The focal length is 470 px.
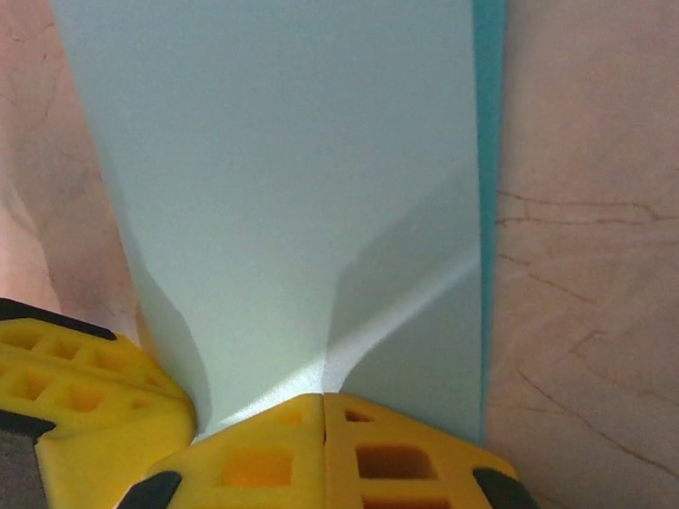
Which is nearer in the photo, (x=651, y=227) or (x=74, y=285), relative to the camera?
(x=651, y=227)

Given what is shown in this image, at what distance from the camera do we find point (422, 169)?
0.214ft

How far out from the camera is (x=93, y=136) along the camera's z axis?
0.125 metres

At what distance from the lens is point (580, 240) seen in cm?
5.6

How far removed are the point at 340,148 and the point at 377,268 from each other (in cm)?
2.0

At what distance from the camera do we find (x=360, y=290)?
0.079 metres

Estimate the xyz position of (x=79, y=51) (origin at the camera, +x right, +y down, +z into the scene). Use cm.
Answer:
(-6.8, -5.3, 11.8)

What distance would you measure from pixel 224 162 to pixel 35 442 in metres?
0.074

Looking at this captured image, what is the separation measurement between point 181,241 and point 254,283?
0.026 m

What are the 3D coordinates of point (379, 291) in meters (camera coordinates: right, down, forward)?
(0.006, 0.006, 0.076)

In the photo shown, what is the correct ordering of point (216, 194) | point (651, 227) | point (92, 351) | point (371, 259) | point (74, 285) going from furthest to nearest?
point (74, 285)
point (92, 351)
point (216, 194)
point (371, 259)
point (651, 227)

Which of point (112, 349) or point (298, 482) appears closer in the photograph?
point (298, 482)

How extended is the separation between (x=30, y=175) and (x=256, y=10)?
0.446 feet

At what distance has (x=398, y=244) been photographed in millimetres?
71

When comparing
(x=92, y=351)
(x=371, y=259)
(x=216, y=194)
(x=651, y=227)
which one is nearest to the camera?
(x=651, y=227)

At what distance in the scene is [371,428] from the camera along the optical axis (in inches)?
2.99

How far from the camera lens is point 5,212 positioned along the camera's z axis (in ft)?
0.653

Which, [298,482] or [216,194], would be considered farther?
[216,194]

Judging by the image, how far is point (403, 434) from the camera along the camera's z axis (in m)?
0.074

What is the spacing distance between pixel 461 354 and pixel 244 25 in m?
0.064

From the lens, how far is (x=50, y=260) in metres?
0.177

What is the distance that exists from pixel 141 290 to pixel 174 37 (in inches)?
2.85

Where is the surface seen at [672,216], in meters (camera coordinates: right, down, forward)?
(0.035, -0.004, 0.050)
